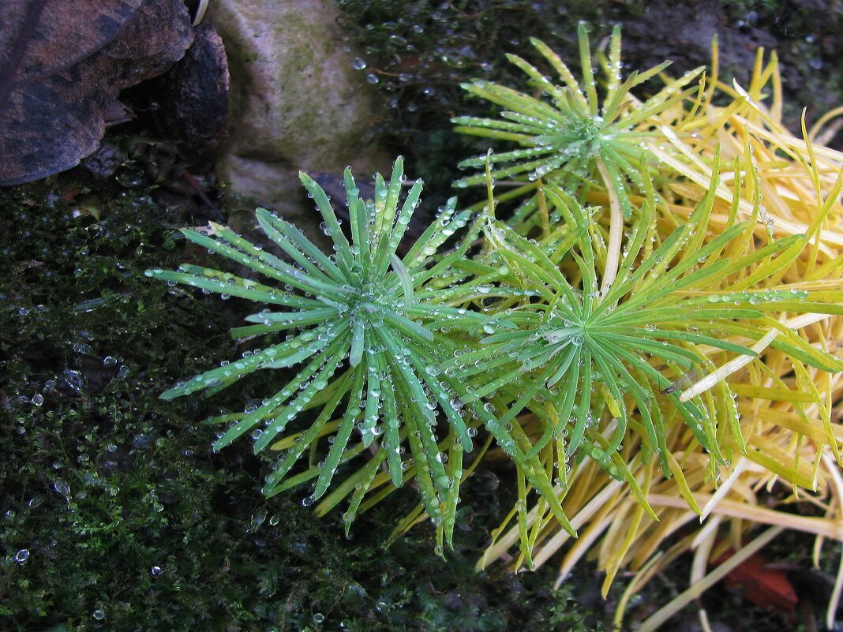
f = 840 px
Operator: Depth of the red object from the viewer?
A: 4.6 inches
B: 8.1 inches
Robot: B
